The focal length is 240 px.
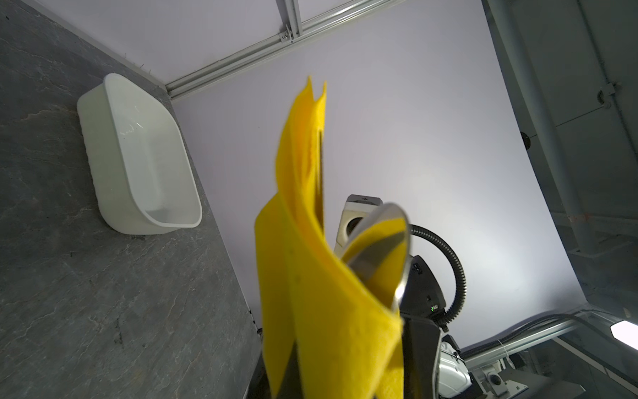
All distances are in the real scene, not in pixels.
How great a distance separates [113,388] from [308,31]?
31.10 inches

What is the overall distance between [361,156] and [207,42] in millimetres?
495

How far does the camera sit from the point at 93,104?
1.130ft

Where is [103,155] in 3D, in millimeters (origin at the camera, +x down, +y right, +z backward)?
(-57, -302, -335)

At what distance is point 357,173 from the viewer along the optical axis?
0.725 m

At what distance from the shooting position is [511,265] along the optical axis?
0.728 m

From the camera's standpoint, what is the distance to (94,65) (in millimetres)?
420

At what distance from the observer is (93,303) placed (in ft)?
0.952

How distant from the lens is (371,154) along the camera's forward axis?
2.363 ft

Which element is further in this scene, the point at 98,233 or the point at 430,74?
the point at 430,74

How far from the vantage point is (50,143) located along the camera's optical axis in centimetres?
30.5

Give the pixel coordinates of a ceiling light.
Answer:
(635, 338)

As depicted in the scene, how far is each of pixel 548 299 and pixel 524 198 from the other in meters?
0.290

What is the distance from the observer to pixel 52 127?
1.027ft

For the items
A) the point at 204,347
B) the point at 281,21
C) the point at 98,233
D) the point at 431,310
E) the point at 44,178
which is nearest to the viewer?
the point at 431,310

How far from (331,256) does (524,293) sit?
942 mm

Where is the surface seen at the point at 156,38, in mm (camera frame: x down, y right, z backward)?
(-335, -362, -527)

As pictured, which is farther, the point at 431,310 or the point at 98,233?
the point at 98,233
